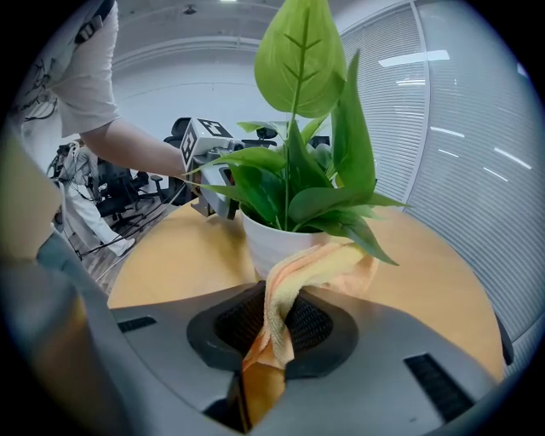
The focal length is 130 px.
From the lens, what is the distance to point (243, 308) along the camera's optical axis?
69mm

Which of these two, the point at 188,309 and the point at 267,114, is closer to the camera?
the point at 188,309

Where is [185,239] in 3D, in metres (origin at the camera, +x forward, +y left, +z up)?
(0.211, 0.167, -0.042)

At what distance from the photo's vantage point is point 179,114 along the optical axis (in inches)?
66.95

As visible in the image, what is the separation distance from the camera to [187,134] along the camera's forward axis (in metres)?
0.160

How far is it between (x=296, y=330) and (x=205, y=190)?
16.7 centimetres

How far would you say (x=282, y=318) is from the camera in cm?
8.6

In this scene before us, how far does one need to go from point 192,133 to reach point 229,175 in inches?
3.64

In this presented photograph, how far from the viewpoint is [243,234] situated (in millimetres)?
250

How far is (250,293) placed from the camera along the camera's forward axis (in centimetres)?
8.2

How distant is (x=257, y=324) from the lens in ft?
0.272

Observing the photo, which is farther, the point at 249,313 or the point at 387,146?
the point at 387,146

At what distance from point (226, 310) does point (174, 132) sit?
1.343 meters

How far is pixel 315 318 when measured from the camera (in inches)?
2.46

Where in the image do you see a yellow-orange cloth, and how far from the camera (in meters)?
(289,290), 0.085 meters

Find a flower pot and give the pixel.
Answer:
[272, 243]

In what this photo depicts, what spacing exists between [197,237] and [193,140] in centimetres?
16.7

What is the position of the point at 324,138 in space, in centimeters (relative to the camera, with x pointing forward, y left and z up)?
(112.0, -49.1, 78.6)

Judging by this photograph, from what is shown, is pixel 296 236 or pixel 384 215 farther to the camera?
pixel 384 215
